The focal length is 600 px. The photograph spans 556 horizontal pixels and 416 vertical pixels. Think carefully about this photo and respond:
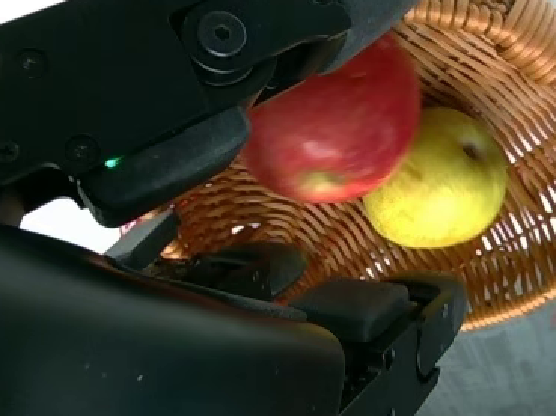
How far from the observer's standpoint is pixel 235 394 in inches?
2.76

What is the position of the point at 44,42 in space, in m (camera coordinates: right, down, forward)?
(-0.028, -0.020, 0.074)

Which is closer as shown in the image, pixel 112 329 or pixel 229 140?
pixel 112 329

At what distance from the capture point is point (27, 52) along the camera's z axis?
73 millimetres

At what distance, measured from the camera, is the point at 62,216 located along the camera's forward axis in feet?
1.198

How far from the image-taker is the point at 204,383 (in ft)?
0.221

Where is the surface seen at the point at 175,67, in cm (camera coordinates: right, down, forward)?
(-1.3, -1.8, 7.8)

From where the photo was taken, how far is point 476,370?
1.835 metres

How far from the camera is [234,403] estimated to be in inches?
2.76

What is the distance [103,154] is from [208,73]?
1.7cm

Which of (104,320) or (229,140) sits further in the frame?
(229,140)

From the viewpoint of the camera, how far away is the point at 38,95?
0.073m

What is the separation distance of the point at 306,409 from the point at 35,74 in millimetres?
54

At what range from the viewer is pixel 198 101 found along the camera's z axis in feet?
0.259

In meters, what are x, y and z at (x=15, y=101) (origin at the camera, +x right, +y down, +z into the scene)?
(-0.030, -0.012, 0.072)

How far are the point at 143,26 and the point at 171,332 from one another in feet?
0.127

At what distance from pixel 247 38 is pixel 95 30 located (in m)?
0.019

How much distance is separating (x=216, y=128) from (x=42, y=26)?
0.024 meters

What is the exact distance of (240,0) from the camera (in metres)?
0.081
